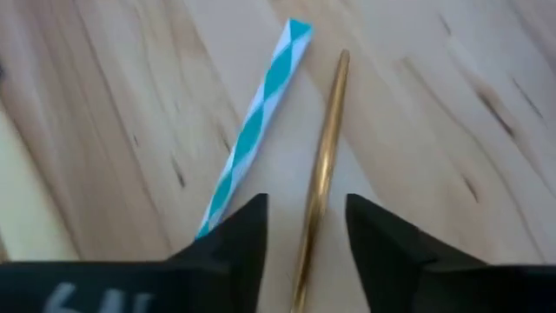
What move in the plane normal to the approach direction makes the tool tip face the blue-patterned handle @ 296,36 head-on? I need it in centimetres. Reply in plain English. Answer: In its own frame, the gripper should go toward the blue-patterned handle @ 296,36 by 0.2 centimetres to the left and 6.5 centimetres up.
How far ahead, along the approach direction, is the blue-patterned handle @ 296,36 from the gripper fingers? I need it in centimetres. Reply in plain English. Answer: Along the gripper's pointing direction, the blue-patterned handle @ 296,36 lies ahead of the fingertips by 7.0 centimetres.
